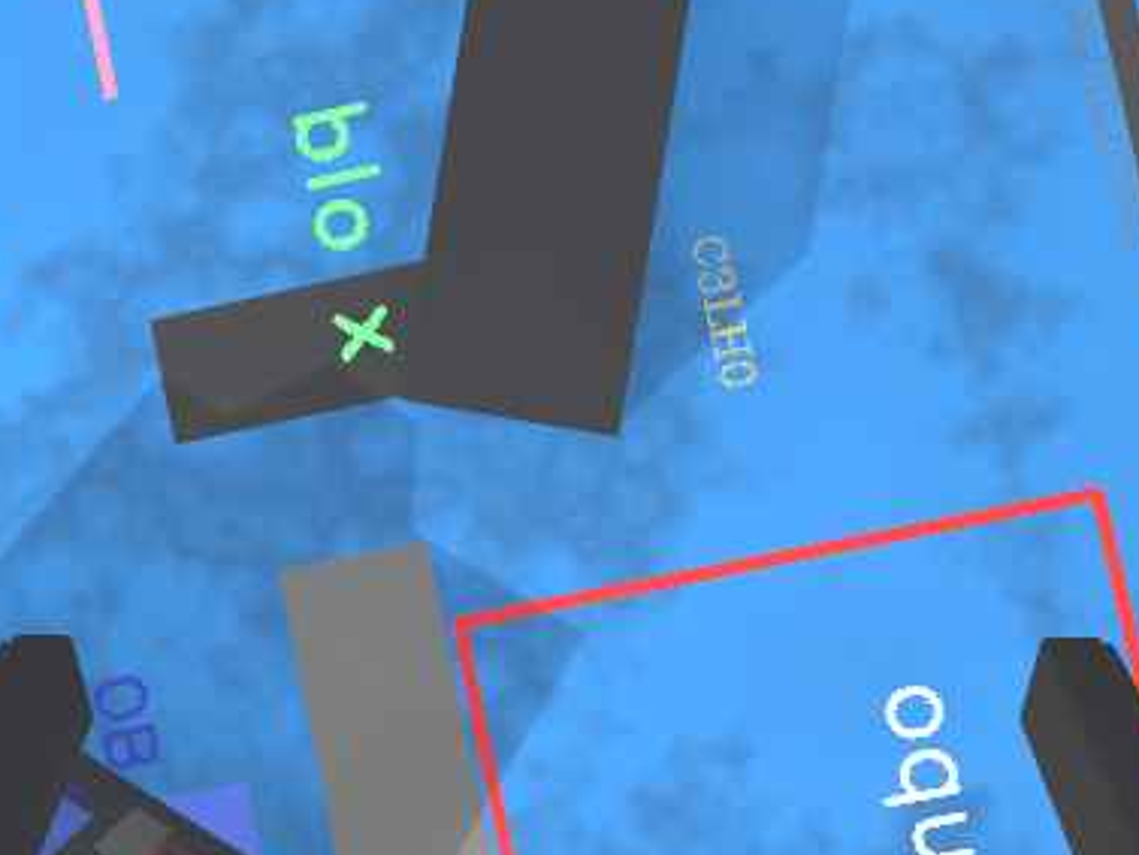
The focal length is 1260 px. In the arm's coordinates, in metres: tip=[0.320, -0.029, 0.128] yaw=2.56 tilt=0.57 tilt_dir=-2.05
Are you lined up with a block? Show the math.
Block: pixel (554, 140)
Where the gripper would land: (598, 497)
Gap right in the picture: about -0.008 m
Gap up in the picture: about 0.080 m
Picture right, in the arm's axes = (cos(yaw), sin(yaw)) = (cos(2.56), sin(2.56)) = (-0.836, 0.549)
Picture up, in the arm's axes = (-sin(yaw), cos(yaw)) = (-0.549, -0.836)
Move = gap right * picture right + gap up * picture up = -0.008 * (-0.836, 0.549) + 0.080 * (-0.549, -0.836) = (-0.037, -0.071) m
Target = tip + move = (0.320, -0.029) + (-0.037, -0.071) = (0.283, -0.100) m
Length of the move = sqrt((-0.037)^2 + (-0.071)^2) = 0.080 m
Lined up (within 0.02 m)? 0.080 >= 0.02, so no
